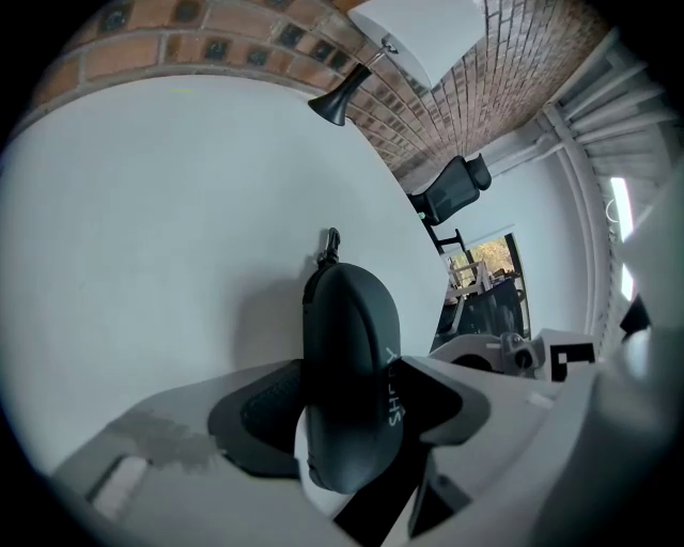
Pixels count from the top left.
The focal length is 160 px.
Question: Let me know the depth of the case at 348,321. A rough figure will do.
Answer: Around 4 in

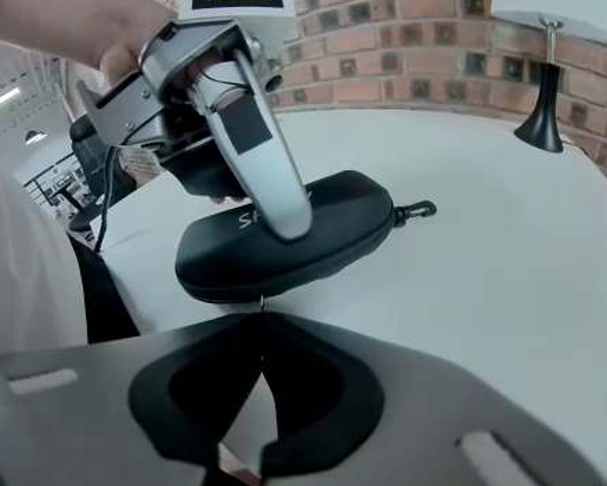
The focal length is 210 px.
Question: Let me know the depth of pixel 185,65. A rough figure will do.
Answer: Around 3 in

